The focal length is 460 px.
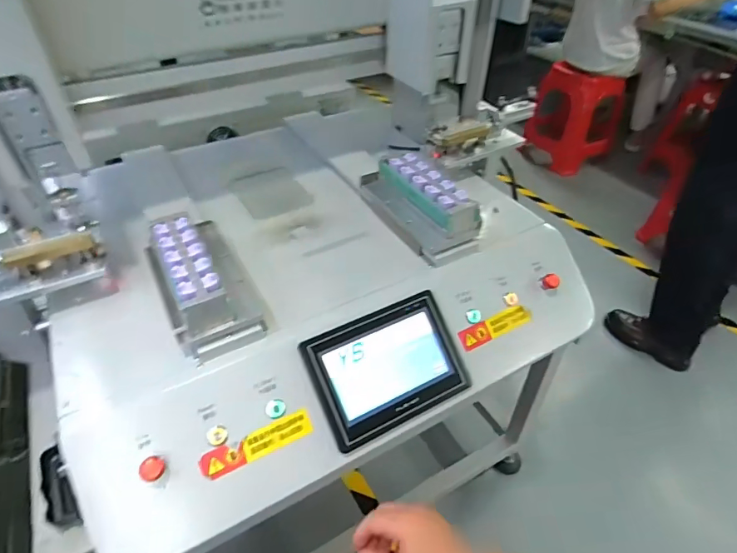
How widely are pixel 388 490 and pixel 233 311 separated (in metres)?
0.903

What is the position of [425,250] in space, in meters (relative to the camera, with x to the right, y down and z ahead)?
(0.083, -0.038, 0.677)

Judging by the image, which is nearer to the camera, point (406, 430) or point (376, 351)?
point (406, 430)

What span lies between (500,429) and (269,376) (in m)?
0.834

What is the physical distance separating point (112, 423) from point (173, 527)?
12.8 centimetres

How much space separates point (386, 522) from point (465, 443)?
2.589ft

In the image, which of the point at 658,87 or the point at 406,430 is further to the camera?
the point at 658,87

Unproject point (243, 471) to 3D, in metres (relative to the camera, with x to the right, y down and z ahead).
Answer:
(-0.142, 0.221, 0.524)

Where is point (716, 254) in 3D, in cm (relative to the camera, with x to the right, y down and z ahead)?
(93.0, -5.9, 123.8)

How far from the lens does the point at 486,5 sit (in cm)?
67.2

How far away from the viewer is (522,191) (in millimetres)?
2216

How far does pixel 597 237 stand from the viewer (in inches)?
78.35

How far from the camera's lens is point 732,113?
44.43 inches

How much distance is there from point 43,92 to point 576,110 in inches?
83.06

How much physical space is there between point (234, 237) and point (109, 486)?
1.215ft

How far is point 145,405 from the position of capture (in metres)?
0.515

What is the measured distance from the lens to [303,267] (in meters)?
0.707

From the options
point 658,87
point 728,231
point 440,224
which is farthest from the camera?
point 658,87

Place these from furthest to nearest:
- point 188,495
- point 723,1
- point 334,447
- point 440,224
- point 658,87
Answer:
1. point 658,87
2. point 723,1
3. point 440,224
4. point 334,447
5. point 188,495

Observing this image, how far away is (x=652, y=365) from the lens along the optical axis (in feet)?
5.210

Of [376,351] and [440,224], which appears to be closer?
[440,224]

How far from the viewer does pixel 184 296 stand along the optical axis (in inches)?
20.46

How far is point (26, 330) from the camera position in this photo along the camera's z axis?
0.606 metres
